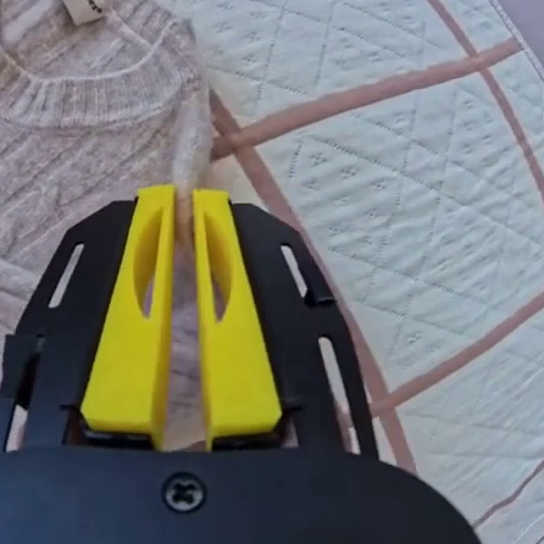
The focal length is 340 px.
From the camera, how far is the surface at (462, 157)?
7.0 in
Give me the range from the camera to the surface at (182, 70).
5.3 in
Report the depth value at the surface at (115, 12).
5.1 in
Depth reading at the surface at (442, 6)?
6.6 in
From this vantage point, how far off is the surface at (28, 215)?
5.1 in
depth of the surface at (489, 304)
7.4 in
